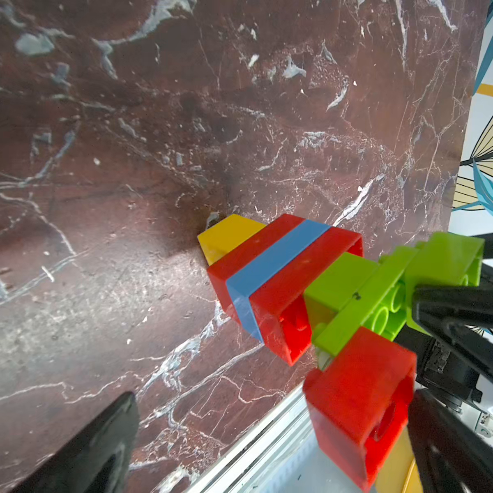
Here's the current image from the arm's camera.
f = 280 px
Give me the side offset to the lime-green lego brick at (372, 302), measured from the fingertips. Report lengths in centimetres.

right 3.8 cm

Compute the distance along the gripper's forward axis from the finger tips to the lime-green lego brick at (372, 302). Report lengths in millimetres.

23 mm

